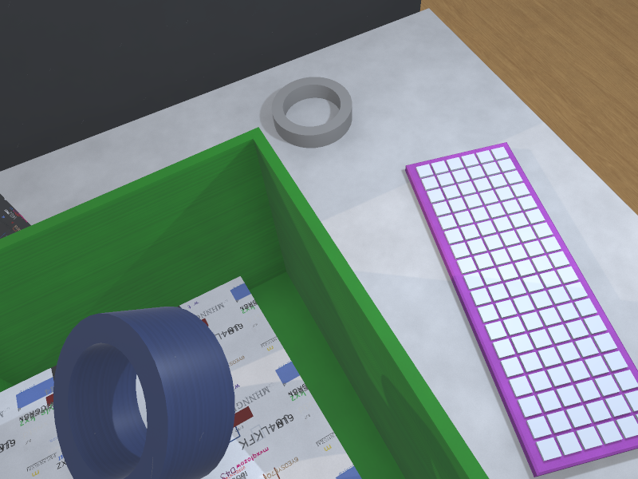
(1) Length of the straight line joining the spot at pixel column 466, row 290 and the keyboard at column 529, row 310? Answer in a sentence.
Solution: The spot at pixel column 466, row 290 and the keyboard at column 529, row 310 sit about 2.5 in from each other.
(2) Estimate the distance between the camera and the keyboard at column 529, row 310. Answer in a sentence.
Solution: The distance from the camera to the keyboard at column 529, row 310 is 20.9 in.
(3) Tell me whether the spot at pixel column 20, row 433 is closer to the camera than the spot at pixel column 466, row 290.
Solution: Yes.
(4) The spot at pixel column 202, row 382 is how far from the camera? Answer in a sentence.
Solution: From the lens, the spot at pixel column 202, row 382 is about 11.4 in away.
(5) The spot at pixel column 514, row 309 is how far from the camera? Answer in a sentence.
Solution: In this image, the depth of the spot at pixel column 514, row 309 is roughly 20.9 in.
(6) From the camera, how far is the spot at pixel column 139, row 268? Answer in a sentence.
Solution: Along the camera's viewing axis, the spot at pixel column 139, row 268 is 17.9 in out.
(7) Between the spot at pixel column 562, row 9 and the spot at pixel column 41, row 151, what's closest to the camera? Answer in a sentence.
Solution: Of the two, the spot at pixel column 562, row 9 and the spot at pixel column 41, row 151, the one nearest the camera is the spot at pixel column 41, row 151.
